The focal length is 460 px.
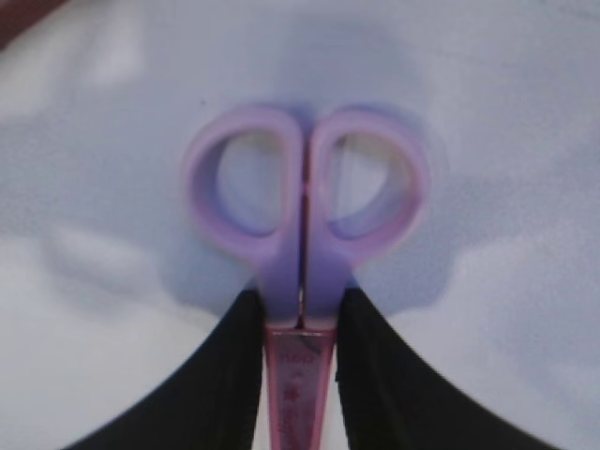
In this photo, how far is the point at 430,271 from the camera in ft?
0.367

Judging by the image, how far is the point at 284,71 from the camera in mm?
91

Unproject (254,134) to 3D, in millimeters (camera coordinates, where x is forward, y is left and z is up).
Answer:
(93, 10, 15)

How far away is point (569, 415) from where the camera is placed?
0.134 m

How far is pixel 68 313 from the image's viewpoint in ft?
0.397

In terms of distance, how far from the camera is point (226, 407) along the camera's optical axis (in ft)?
0.229

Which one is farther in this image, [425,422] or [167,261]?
[167,261]

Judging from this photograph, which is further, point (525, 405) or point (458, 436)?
point (525, 405)

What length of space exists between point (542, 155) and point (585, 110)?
0.011m

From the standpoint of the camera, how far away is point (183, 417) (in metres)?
0.067

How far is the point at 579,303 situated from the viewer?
115 millimetres

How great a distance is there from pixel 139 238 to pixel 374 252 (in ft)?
0.182

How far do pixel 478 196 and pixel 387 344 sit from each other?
3.9 cm

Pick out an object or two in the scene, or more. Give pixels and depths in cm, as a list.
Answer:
- purple-handled scissors [306,197]: 9.9 cm

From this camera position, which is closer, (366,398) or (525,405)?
(366,398)

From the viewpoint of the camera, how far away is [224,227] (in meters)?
0.102

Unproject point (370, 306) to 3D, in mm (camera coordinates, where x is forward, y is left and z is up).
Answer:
(106, -16, -23)

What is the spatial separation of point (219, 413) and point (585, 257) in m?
0.091
